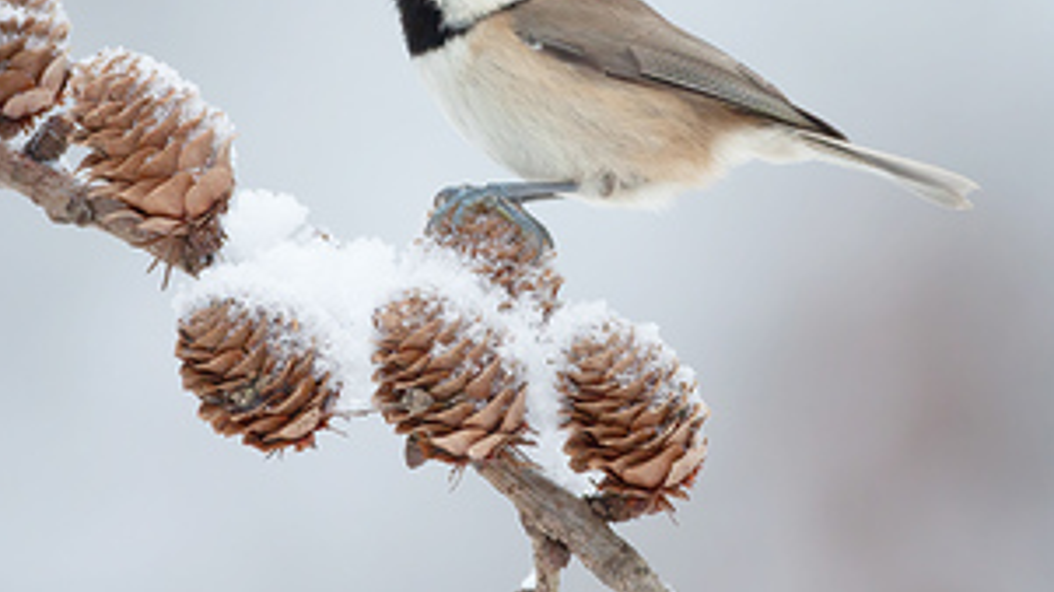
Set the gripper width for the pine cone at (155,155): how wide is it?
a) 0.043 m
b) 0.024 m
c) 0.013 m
b) 0.024 m
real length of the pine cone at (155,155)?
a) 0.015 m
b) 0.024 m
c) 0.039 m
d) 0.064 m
c) 0.039 m
